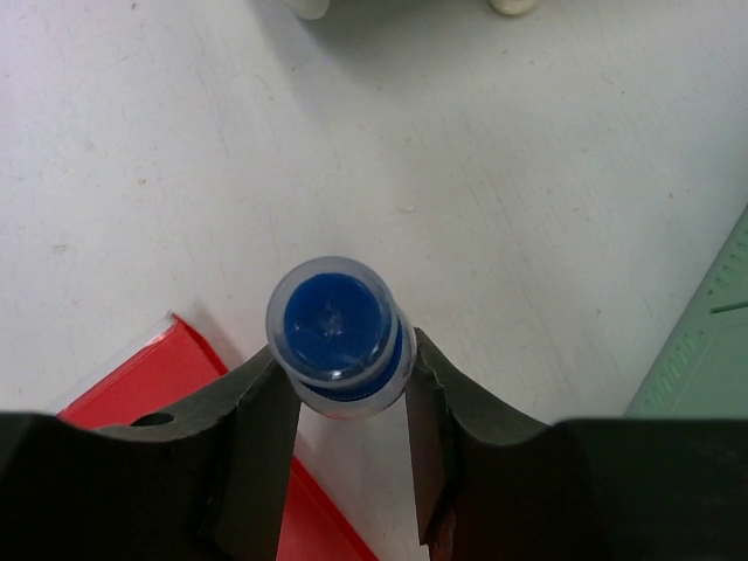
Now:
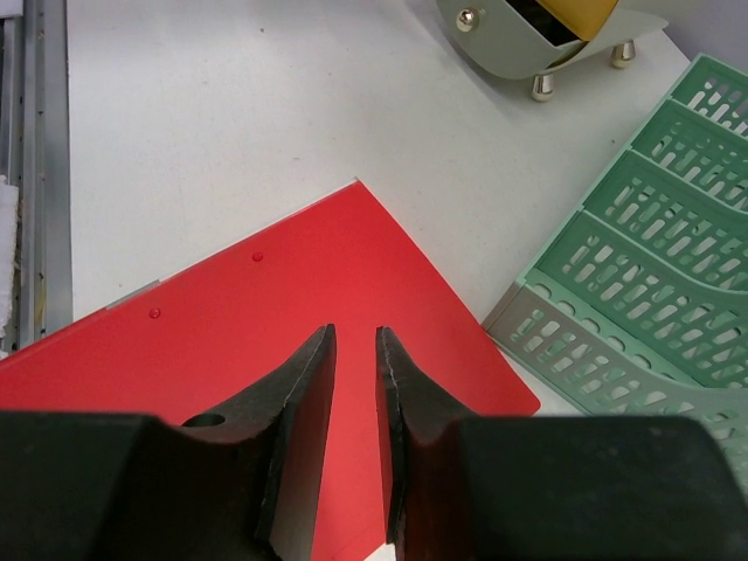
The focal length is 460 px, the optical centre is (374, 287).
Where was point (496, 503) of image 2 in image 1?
on the gripper
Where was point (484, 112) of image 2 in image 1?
[486, 67]
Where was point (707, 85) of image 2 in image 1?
out of view
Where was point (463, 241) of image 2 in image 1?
hidden
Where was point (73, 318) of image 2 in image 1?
out of view
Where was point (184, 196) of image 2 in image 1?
out of view
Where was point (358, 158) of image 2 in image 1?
[201, 231]
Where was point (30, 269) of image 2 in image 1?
out of view
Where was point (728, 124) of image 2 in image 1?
out of view
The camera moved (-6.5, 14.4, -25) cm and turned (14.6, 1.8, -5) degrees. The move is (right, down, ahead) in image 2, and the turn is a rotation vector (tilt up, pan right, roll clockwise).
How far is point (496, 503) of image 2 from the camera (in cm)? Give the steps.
Match in image 1: it moves with the camera, so can't triangulate
Depth by eye ≈ 3.0 cm
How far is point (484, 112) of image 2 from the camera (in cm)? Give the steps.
Match in image 1: (486, 67)
Lens distortion: small
Without the rotation = (486, 67) rotated by (-14.6, -1.8, 5) degrees = (475, 208)
Disparity in y = 208 - 112 = 96 px
Pixels from centre = 208 - 287 = -79 px
Depth = (focal length · move down - pixels from centre · move ahead) / disparity = (460 · 14.4 - (-79) · (-25)) / 96 = (6624 - 1975) / 96 = 4649 / 96 = 48.4 cm
